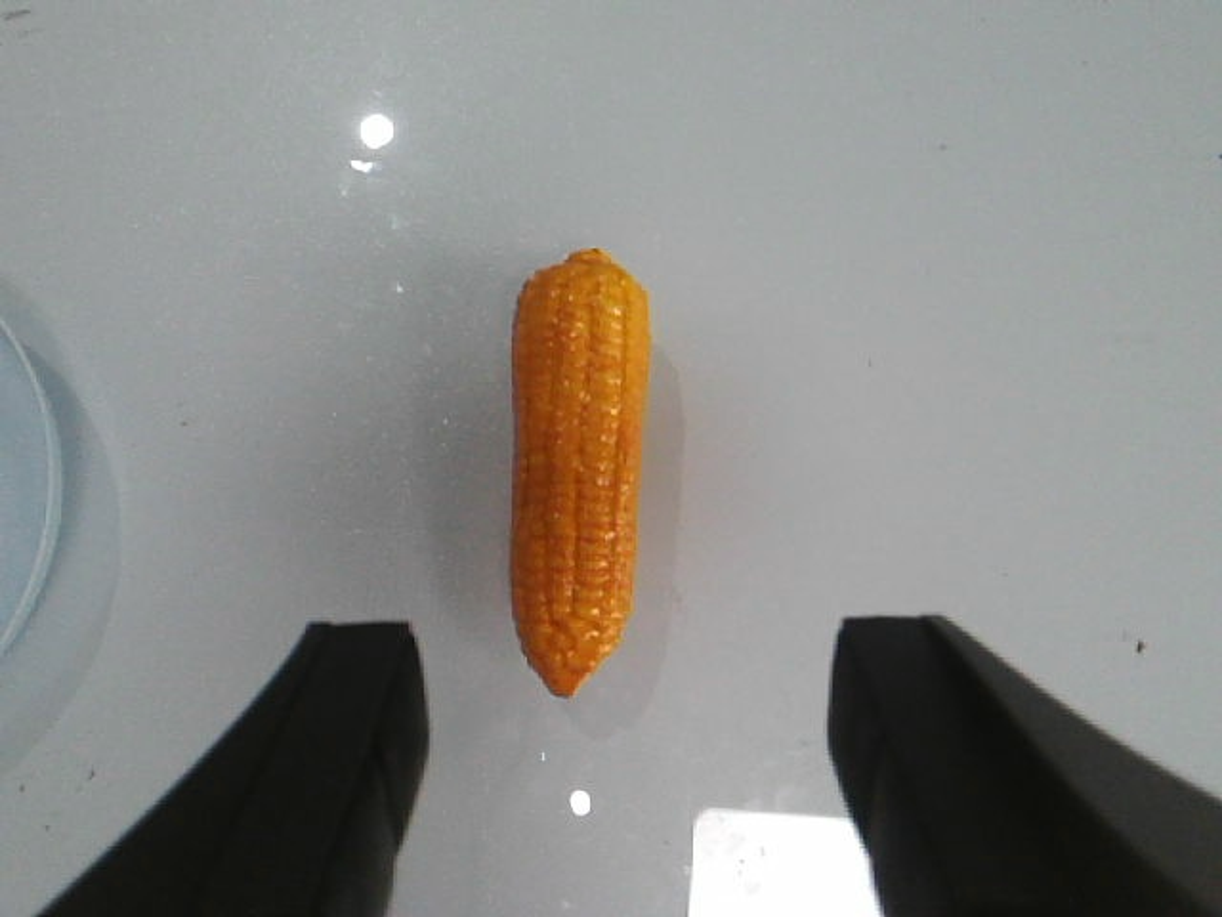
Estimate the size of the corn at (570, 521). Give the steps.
True size ≈ 13.8 cm
Edges: (560, 694), (587, 251)
Apparent size = √((587 − 560)² + (694 − 251)²) = 444 px
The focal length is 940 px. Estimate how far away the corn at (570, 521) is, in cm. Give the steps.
Depth = focal length × true size / apparent size = 940 × 13.8 / 444 = 29.2 cm
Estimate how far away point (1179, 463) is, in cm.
31.9
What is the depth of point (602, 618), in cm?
28.3
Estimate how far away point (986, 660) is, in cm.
9.7
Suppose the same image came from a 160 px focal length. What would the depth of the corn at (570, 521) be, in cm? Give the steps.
Depth = focal length × true size / apparent size = 160 × 13.8 / 444 = 5.0 cm
